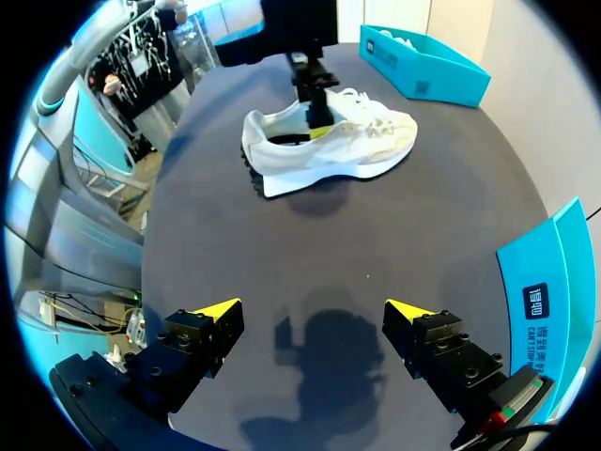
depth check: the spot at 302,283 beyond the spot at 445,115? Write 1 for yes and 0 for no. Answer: 0
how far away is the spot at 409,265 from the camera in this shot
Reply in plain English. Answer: I'd say 24.5 cm.
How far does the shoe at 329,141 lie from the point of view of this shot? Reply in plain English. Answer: Estimated at 22.4 cm.
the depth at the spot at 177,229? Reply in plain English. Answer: It's roughly 29.6 cm from the lens.
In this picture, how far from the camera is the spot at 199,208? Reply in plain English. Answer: Around 30.6 cm.
